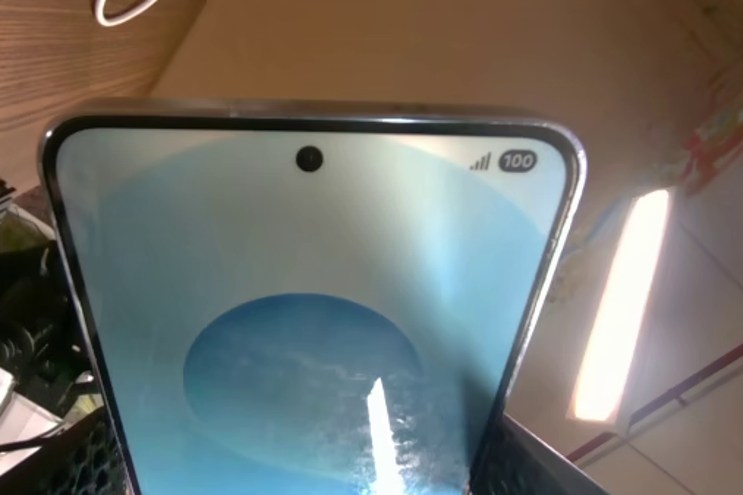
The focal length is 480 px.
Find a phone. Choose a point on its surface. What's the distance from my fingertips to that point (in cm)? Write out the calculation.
Where the fingertips would meet: at (296, 432), depth: about 9.5 cm
Phone: at (311, 242), depth: about 6.5 cm
Ahead = object depth - fingertip depth = 6.5 - 9.5 = -3.0 cm
Right of the fingertips: about 0.2 cm
Down from the fingertips: about -3.7 cm
Straight-line distance = sqrt(ahead^2 + right^2 + down^2) = sqrt((-3.0)^2 + 0.2^2 + (-3.7)^2) = 4.8 cm
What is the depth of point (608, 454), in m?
2.393
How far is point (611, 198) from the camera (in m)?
0.864
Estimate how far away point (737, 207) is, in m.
2.197
